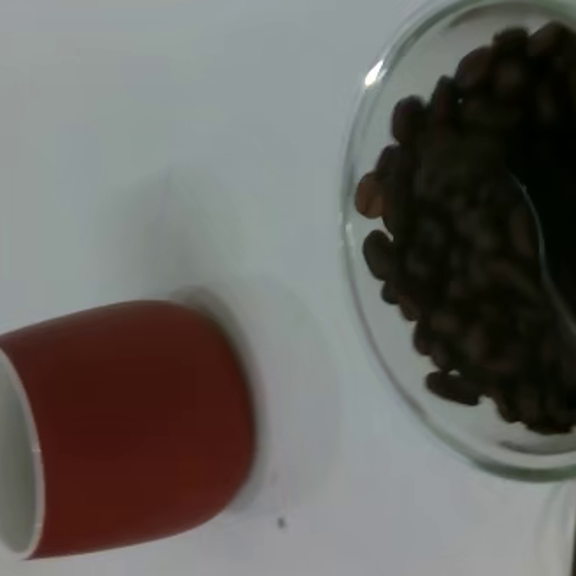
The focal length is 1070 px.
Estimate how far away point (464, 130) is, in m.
0.21
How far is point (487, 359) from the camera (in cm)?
20.9
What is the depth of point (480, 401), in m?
0.21
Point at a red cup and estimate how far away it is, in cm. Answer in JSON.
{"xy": [111, 415], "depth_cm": 37.2}
